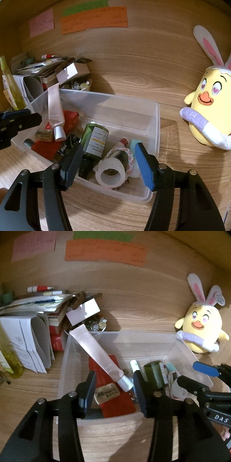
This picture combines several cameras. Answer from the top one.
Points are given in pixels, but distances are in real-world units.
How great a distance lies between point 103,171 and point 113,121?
0.126 meters

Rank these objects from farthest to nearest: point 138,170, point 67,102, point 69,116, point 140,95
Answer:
point 140,95 > point 67,102 > point 69,116 > point 138,170

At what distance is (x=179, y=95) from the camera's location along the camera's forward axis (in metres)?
0.281

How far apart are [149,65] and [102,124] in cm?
19.3

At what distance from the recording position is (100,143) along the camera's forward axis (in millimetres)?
161

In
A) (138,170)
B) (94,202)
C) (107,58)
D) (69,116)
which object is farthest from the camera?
(107,58)

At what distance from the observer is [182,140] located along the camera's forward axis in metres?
0.211

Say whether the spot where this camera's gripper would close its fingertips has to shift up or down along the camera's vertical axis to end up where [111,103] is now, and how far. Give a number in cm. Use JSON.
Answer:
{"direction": "up", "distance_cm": 6.4}

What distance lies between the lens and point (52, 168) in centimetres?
6.5

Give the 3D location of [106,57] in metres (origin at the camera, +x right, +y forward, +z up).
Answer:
(-0.024, 0.275, 0.164)

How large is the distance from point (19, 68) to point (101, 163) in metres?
0.450

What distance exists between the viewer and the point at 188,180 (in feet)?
0.189

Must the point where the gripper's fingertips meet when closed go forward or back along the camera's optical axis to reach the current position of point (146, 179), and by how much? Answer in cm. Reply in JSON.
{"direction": "back", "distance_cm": 5.3}

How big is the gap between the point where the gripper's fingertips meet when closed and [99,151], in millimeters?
36

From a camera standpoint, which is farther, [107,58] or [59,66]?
[107,58]

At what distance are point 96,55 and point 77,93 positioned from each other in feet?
0.456

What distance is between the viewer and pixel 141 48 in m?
0.235

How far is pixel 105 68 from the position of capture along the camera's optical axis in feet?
0.979

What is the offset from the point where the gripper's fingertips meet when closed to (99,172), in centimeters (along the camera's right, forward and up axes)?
(-1.1, -0.3, -3.3)

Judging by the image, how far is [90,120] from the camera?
0.257 meters

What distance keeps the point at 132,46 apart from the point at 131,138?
22.4cm

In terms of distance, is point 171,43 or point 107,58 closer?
point 171,43

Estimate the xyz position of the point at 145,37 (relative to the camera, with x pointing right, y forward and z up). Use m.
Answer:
(0.076, 0.212, 0.192)

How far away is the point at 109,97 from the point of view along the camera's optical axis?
0.206 meters

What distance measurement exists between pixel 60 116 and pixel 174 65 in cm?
29.6

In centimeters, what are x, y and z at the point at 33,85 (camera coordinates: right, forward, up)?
(-22.1, 23.1, 8.4)

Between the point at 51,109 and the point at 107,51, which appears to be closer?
the point at 51,109
